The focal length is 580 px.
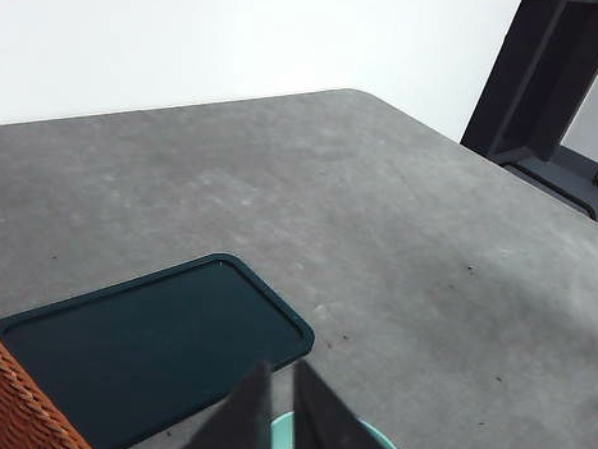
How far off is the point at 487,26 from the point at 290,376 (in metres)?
1.28

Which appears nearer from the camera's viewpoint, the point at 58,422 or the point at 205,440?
the point at 205,440

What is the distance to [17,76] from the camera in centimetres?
76.5

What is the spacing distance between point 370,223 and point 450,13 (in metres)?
0.79

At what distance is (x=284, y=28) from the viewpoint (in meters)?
1.05

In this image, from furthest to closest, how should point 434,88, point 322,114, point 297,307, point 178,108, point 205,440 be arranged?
point 434,88
point 322,114
point 178,108
point 297,307
point 205,440

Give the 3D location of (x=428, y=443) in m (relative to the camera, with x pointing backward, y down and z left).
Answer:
(-0.519, 0.196, -0.115)

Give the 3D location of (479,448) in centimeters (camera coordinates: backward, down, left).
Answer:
(-53.0, 20.4, -16.4)

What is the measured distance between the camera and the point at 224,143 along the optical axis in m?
0.91

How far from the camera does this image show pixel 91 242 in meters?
0.63

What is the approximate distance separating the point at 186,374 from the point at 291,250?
0.808 feet

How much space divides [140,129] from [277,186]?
0.23 metres

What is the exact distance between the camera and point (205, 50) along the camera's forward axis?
3.135 ft

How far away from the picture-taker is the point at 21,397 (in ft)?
1.25

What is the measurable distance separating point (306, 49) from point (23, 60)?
533 mm

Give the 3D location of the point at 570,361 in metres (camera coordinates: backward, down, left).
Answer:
(-0.671, 0.157, -0.309)

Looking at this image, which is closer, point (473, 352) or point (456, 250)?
point (473, 352)

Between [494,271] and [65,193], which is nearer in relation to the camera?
[65,193]

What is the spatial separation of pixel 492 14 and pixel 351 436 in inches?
63.51

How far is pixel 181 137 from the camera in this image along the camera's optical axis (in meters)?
0.89

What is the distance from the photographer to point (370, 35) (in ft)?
4.03

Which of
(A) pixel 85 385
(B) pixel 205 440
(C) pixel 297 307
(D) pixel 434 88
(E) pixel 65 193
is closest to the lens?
(B) pixel 205 440

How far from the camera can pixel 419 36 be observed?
135.0 centimetres
